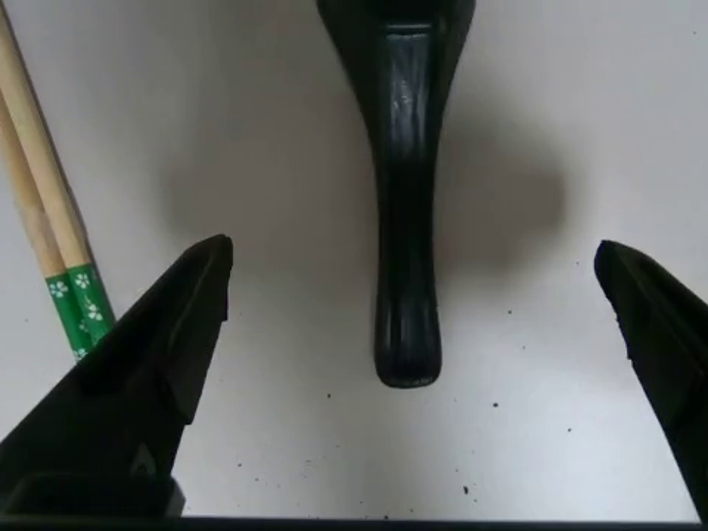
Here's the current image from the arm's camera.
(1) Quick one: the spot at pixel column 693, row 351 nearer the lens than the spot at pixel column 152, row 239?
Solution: Yes
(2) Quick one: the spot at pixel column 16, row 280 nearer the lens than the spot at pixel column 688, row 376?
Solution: No
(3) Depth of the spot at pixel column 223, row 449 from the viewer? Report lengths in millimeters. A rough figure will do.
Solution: 175
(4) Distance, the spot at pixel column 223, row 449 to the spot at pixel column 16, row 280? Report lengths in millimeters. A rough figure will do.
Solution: 90
